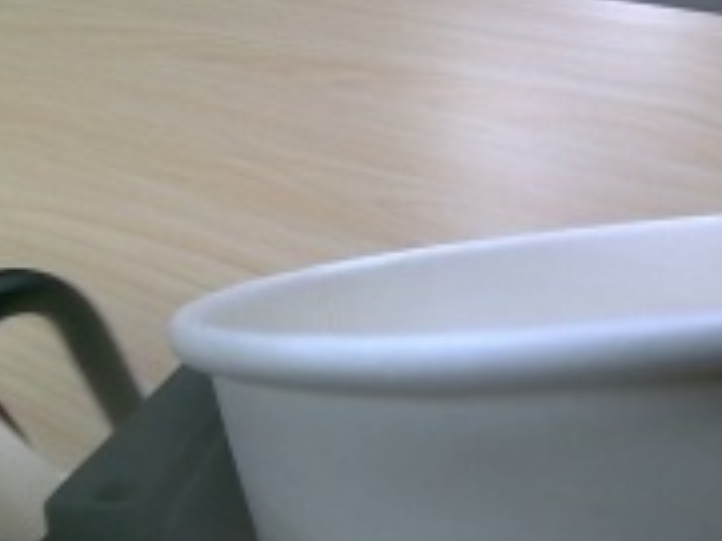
1. Estimate the true distance between the spot at pixel (354, 170) and the spot at pixel (178, 422). Answer in mm. A rough figure will do.
274 millimetres
2. The spot at pixel (338, 78) vs the spot at pixel (354, 170): is the first one nearer the camera? Write 1 for yes and 0 for no.
0
3. Check the photo: how much farther is the spot at pixel (126, 254) than the spot at pixel (599, 250) (mm)? A rough figure will do.
240 millimetres
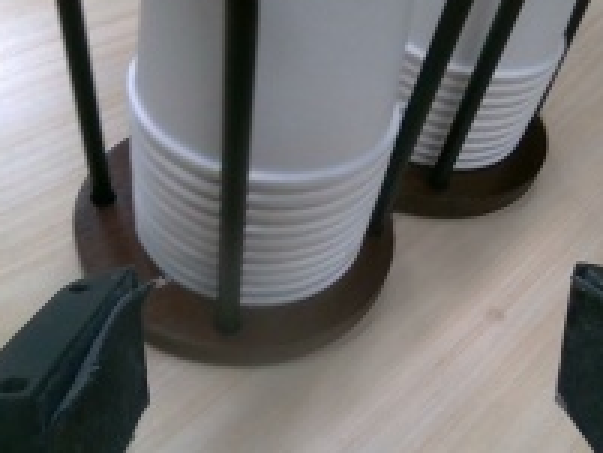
4. Estimate the true distance between the spot at pixel (460, 199) and the spot at pixel (544, 49). Answer in mm. A rough figure will do.
58 millimetres
5. The spot at pixel (259, 10) vs the spot at pixel (466, 106): is the first one nearer the camera? Write 1 for yes and 0 for no.
1
6. Check the photo: how much farther is the spot at pixel (544, 49) than the spot at pixel (151, 220) (mm)? A rough figure will do.
38 millimetres
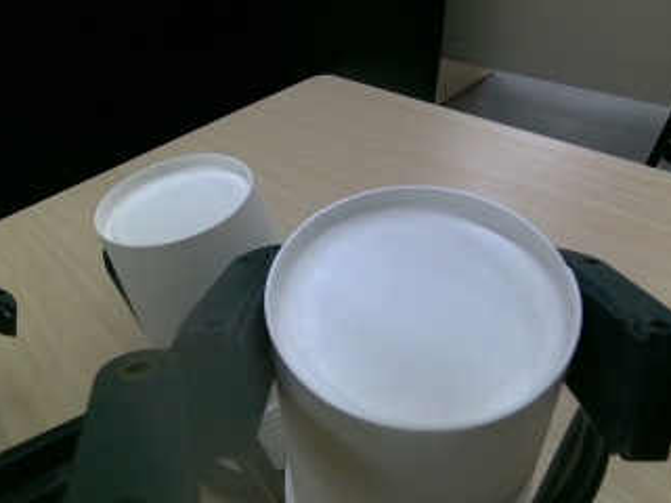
7. Estimate the true distance between the spot at pixel (336, 315) and the spot at pixel (353, 122). Answer in mm. A rough figure will do.
466 millimetres
8. The spot at pixel (313, 38) vs the spot at pixel (361, 369): is the first one nearer the camera? Write 1 for yes and 0 for no.
0
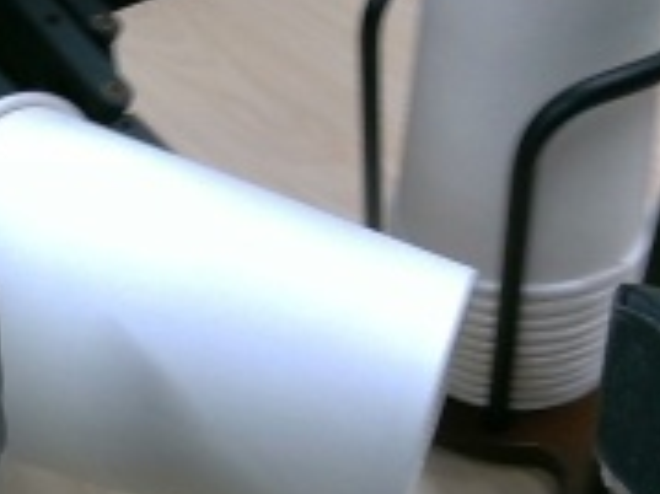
9. Estimate the true distance between the spot at pixel (377, 315) and the spot at pixel (543, 208). Answer in mm. A rough figure will do.
96 millimetres
10. The spot at pixel (543, 208) vs the spot at pixel (377, 315): is the first one nearer the camera? Write 1 for yes and 0 for no.
0
